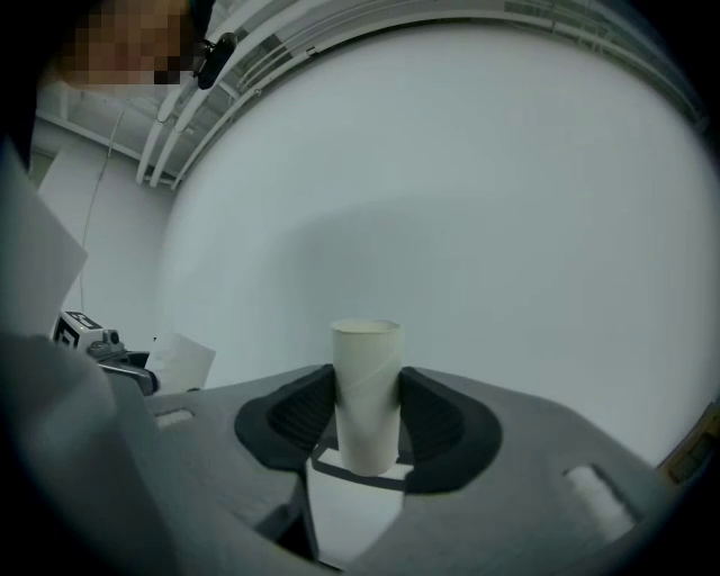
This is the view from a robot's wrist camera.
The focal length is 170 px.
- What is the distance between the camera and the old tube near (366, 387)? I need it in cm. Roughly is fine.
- From the lens, the old tube near (366, 387) is about 9 centimetres away.
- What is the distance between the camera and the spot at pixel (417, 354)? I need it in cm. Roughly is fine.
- The distance from the camera to the spot at pixel (417, 354) is 19 centimetres.
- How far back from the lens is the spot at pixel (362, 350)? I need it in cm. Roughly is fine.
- Relative to the camera, the spot at pixel (362, 350) sits at a depth of 9 centimetres.
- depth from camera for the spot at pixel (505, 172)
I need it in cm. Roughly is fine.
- The range from the camera to the spot at pixel (505, 172) is 16 centimetres.
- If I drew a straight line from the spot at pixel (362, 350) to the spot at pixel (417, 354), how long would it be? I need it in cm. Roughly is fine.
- The segment joining the spot at pixel (362, 350) and the spot at pixel (417, 354) has a length of 13 centimetres.
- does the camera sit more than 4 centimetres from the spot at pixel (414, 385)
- Yes
